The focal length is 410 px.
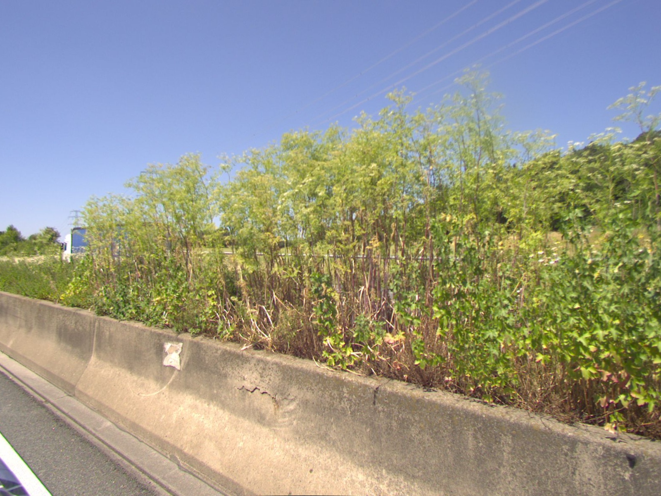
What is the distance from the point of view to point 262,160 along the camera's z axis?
12.6 ft

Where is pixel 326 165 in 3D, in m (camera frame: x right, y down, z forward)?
(-0.04, -0.67, 3.42)

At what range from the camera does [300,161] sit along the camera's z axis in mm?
3621

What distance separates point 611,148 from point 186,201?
3.23 metres

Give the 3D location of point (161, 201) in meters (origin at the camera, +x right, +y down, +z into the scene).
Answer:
(-1.80, -0.48, 4.30)

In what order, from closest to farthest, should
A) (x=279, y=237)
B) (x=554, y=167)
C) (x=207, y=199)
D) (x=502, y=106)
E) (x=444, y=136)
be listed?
(x=502, y=106) → (x=554, y=167) → (x=444, y=136) → (x=279, y=237) → (x=207, y=199)

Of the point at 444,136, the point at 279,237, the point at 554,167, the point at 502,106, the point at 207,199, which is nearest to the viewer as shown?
the point at 502,106

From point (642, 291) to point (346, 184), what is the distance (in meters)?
1.76

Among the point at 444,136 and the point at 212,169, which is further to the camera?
the point at 212,169

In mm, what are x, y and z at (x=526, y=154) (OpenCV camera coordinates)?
(1092, -510, 2376)

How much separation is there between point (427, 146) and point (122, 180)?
10.2 ft

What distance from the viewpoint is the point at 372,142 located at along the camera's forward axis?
2987 mm

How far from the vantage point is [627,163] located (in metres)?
2.32

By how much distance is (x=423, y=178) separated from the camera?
2926 mm

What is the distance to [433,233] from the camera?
3.18m

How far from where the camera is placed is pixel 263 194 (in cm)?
347

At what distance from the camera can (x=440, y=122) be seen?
2791mm

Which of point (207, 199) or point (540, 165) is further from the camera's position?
point (207, 199)

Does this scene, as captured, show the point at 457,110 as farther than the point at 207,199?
No

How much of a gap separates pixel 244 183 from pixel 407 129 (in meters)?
1.47

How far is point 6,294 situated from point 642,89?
9.00 metres

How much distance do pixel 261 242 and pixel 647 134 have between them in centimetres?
241

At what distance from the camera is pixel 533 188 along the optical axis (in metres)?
2.34
